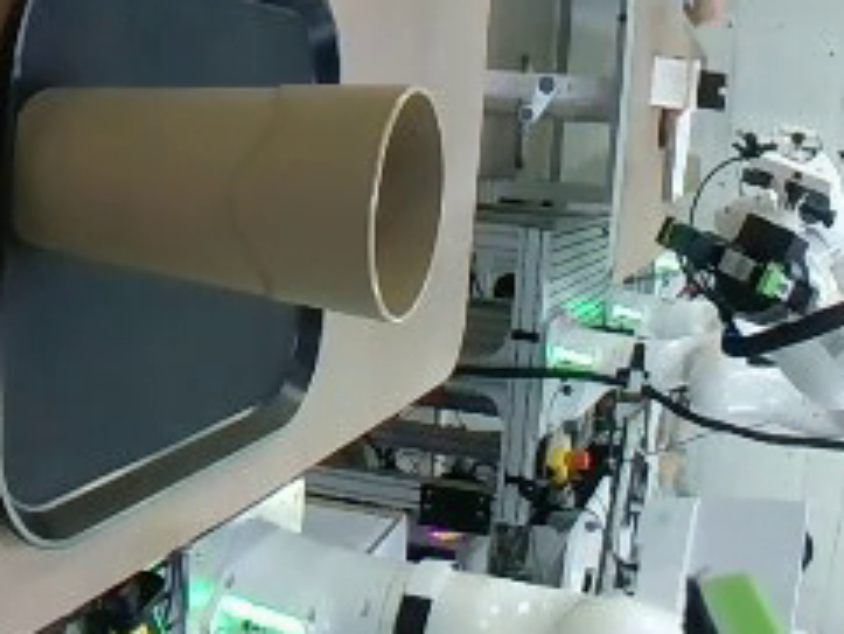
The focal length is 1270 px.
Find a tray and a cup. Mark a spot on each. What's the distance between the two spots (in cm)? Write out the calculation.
Tray: at (120, 383), depth ≈ 58.7 cm
Cup: at (299, 194), depth ≈ 42.7 cm
Difference across the image ≈ 13.3 cm
Depth difference = 58.7 - 42.7 = 16.0 cm
Total distance = √(difference across the image² + depth difference²) = √(13.3² + 16.0²) = 20.8 cm
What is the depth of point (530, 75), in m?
2.39
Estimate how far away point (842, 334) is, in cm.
107.9
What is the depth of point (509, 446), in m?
2.41
